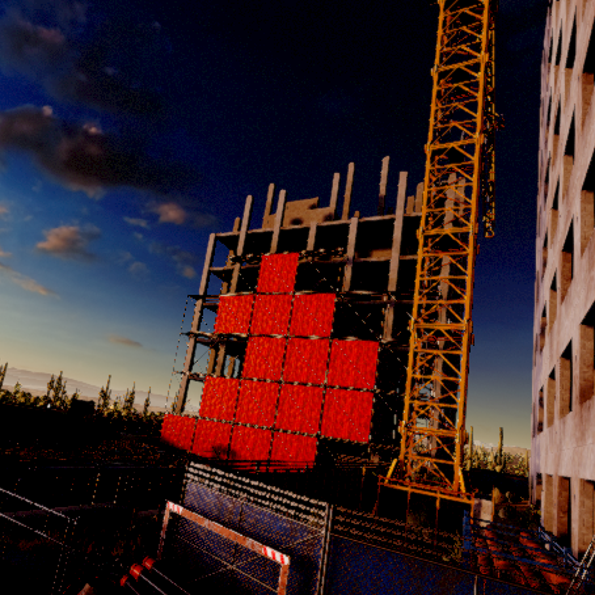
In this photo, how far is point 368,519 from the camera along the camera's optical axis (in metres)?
14.6

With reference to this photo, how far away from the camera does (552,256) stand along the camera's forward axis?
19.6 meters

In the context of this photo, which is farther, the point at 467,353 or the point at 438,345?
the point at 438,345

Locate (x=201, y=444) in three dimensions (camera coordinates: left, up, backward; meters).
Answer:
(8.73, -13.32, -36.01)

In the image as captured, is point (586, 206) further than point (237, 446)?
No

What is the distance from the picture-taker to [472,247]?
2156 centimetres

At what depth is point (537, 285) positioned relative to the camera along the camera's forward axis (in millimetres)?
27083

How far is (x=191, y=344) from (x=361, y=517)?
3185 cm

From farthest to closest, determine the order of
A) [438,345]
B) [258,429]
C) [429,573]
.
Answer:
[258,429] > [438,345] > [429,573]

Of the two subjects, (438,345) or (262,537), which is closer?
(262,537)

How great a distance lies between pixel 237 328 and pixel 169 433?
11.9 m

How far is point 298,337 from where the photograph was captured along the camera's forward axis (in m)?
36.3

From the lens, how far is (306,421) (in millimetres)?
33031

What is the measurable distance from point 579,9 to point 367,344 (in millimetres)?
22208

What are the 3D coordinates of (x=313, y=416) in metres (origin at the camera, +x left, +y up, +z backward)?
(-1.24, -9.54, -32.95)

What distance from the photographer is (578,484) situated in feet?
35.0

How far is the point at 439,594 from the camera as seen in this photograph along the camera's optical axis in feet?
17.3

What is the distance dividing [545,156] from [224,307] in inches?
1055

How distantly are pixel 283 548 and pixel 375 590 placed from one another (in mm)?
1559

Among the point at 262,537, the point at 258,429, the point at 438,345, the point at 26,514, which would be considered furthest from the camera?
the point at 258,429

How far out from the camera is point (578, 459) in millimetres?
10849

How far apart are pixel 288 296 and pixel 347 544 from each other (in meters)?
32.1

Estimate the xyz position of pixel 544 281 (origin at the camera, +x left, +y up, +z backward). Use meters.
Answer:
(-12.29, 0.69, -22.49)
